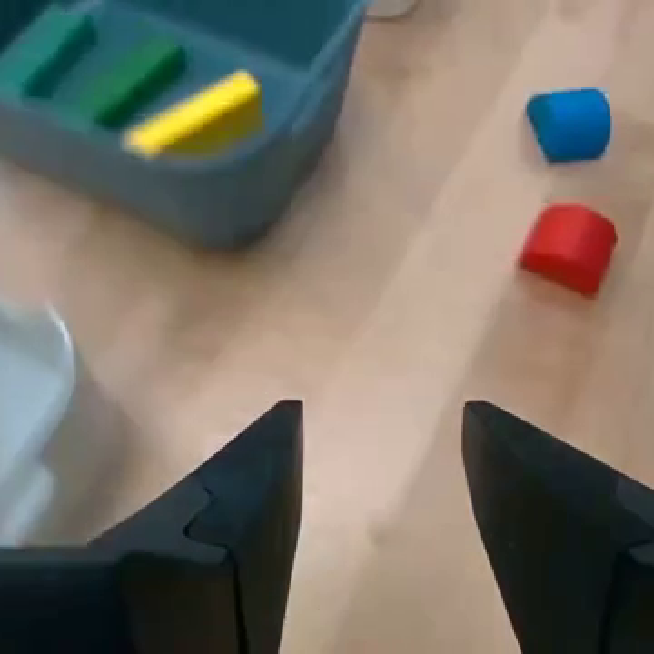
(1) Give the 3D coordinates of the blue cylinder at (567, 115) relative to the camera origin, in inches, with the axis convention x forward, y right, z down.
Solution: (11.3, 4.7, -4.2)
